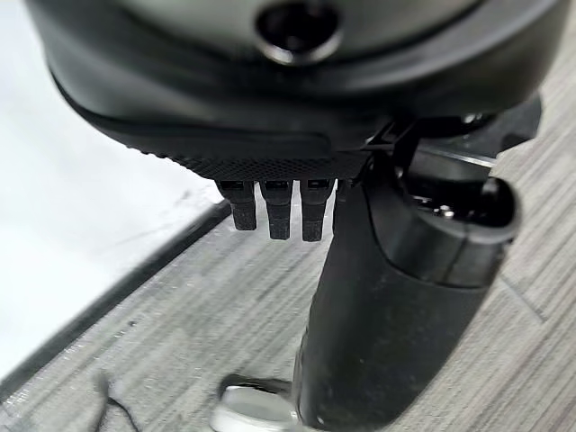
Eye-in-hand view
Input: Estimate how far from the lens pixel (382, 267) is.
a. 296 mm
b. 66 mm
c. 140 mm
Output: b.
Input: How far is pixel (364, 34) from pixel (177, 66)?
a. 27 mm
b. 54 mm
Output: a.
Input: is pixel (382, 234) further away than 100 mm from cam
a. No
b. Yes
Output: a.
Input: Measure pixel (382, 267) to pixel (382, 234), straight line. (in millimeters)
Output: 9 mm
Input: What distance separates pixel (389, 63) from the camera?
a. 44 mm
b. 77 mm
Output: a.
